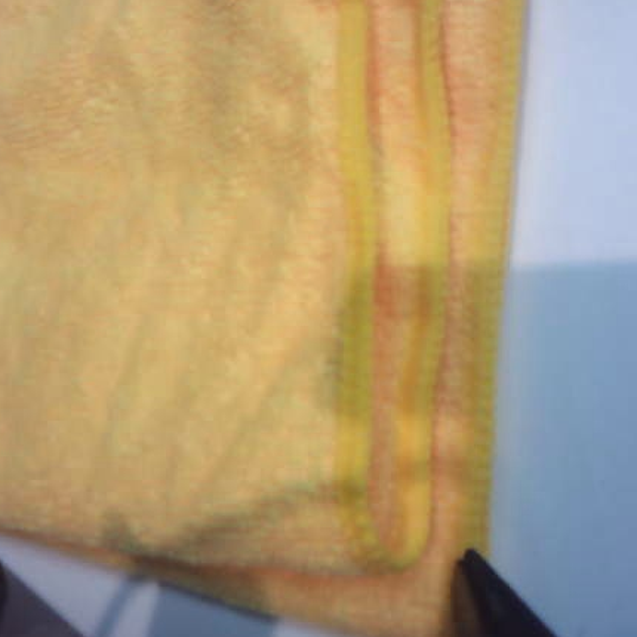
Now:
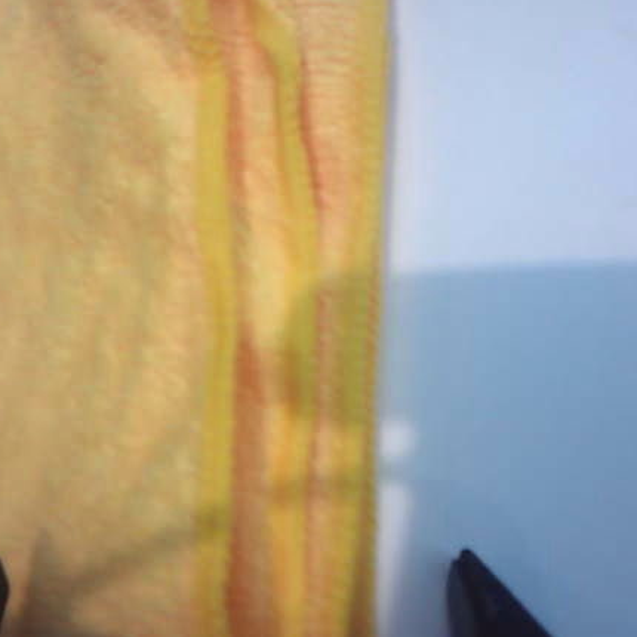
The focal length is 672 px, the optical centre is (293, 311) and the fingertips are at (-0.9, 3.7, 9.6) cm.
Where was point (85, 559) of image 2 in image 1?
[225, 450]
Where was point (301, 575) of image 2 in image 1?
[426, 475]
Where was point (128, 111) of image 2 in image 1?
[269, 43]
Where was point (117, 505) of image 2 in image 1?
[254, 404]
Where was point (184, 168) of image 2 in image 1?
[325, 94]
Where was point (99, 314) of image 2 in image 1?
[235, 235]
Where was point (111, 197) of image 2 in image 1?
[250, 126]
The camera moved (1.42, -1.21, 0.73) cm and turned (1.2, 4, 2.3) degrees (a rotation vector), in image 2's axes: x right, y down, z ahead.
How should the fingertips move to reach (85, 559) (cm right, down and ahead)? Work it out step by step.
In image 1: (225, 450)
Lens distortion: small
With the camera's turn undone = (225, 450) rotated by (-1.2, -4, -2.3) degrees = (183, 470)
Disparity in x = 183 - 85 = 98 px
Pixels from centre = 183 - 293 = -110 px
Depth = (focal length · move right - pixels from centre · move ahead) / disparity = (672 · 1.42 - (-110) · 0.73) / 98 = (954.24 - (-80.3)) / 98 = 1034.54 / 98 = 10.6 cm
Right of the camera = (x - centre x) · depth / focal length = (85 - 293) · 10.6 / 672 = -3.3 cm
Down from the camera = (y - centre y) · depth / focal length = (559 - 311) · 10.6 / 672 = 3.9 cm
Offset = (right, down, depth) - fingertips = (-3.3, 3.9, 10.6) - (-0.9, 3.7, 9.6) = (-2.4, 0.2, 1.0) cm
Between the fingers? maybe
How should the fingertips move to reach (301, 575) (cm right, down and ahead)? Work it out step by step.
In image 1: (426, 475)
Lens distortion: small
With the camera's turn undone = (426, 475) rotated by (-1.2, -4, -2.3) degrees = (385, 483)
Disparity in y = 483 - 575 = -92 px
Pixels from centre = 483 - 311 = 172 px
Depth = (focal length · move down - pixels from centre · move ahead) / disparity = (672 · (-1.21) - 172 · 0.73) / (-92) = (-813.12 - 125.56) / (-92) = -938.68 / (-92) = 10.2 cm
Right of the camera = (x - centre x) · depth / focal length = (301 - 293) · 10.2 / 672 = 0.1 cm
Down from the camera = (y - centre y) · depth / focal length = (575 - 311) · 10.2 / 672 = 4.0 cm
Offset = (right, down, depth) - fingertips = (0.1, 4.0, 10.2) - (-0.9, 3.7, 9.6) = (1.0, 0.3, 0.6) cm
Between the fingers? yes
